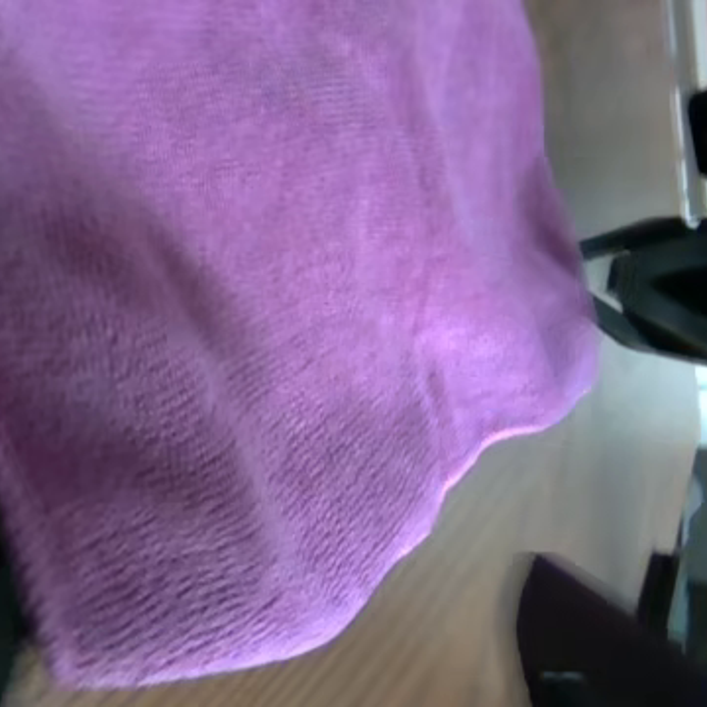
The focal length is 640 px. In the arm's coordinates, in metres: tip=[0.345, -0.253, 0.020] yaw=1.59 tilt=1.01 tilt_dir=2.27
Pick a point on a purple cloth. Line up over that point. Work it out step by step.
Purple cloth: pixel (215, 197)
Going straight down, the gripper lands at: (200, 567)
Gap right in the picture ~ 0.015 m
Gap up in the picture ~ 0.069 m
Picture right, in the arm's axes = (cos(yaw), sin(yaw)) = (cos(1.59), sin(1.59)) = (-0.019, 1.000)
Picture up, in the arm's axes = (-sin(yaw), cos(yaw)) = (-1.000, -0.019)
Move = gap right * picture right + gap up * picture up = 0.015 * (-0.019, 1.000) + 0.069 * (-1.000, -0.019) = (-0.069, 0.014) m
Target = tip + move = (0.345, -0.253) + (-0.069, 0.014) = (0.276, -0.239) m
Length of the move = sqrt((-0.069)**2 + 0.014**2) = 0.070 m
Lined up before moving (within 0.02 m)? 0.070 >= 0.02, so no
